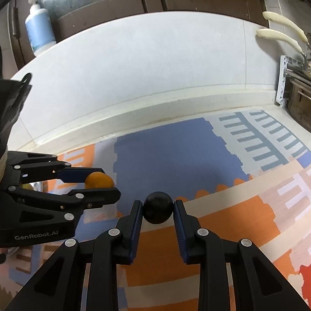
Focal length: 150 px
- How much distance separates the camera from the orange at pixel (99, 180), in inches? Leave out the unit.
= 5.7
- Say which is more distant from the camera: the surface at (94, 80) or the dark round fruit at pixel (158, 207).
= surface at (94, 80)
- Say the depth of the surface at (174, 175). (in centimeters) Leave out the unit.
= 20.4
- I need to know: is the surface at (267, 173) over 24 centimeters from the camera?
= No.
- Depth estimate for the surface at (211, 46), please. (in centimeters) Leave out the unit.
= 23.9
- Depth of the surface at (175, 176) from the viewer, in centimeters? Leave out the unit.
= 20.3
